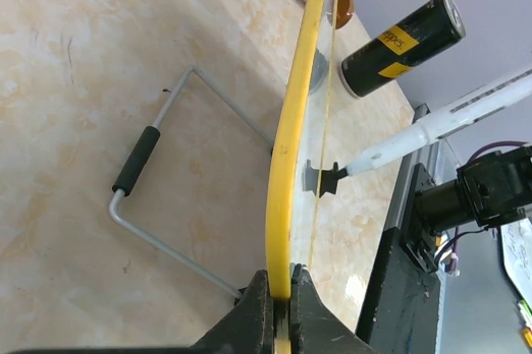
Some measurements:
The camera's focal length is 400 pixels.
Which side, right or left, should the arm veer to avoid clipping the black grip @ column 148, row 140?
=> right
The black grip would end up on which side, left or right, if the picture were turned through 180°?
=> right
